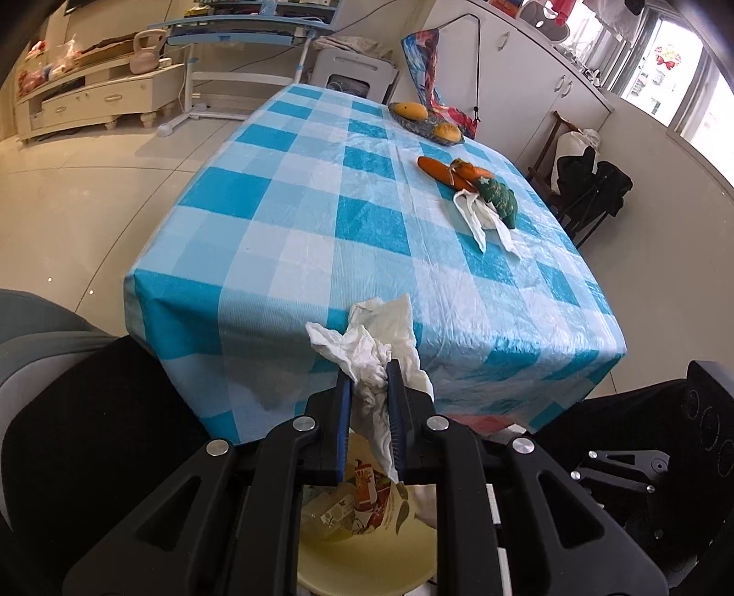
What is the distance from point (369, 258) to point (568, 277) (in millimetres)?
271

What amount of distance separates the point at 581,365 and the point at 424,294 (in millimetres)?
201

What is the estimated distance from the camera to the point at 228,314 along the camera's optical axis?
0.132 m

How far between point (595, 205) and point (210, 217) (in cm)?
142.2

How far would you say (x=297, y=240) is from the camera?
171 millimetres

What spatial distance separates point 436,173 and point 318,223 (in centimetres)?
18.6

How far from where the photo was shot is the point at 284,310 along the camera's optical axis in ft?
0.458

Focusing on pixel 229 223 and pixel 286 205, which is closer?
pixel 229 223

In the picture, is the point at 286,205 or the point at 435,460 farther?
the point at 286,205

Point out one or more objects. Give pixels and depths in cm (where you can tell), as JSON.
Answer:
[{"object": "desk", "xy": [320, 220], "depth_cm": 19.0}, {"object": "printed wrapper", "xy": [367, 500], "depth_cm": 35.5}, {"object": "pale yellow bin", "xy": [367, 564]}, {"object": "dark dish", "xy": [427, 122], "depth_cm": 43.4}, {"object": "green stuffed toy", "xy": [500, 202], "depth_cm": 27.9}]

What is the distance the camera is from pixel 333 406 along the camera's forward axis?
86 millimetres

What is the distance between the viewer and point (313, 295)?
150mm

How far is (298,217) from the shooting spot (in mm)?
185

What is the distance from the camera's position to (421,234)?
22.2cm

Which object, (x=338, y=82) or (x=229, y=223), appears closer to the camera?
(x=229, y=223)

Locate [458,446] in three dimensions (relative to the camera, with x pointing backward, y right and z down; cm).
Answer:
(-6.4, 2.5, 3.9)

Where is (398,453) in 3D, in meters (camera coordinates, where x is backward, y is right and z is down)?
(-0.070, 0.009, 0.043)

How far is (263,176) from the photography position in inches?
7.95
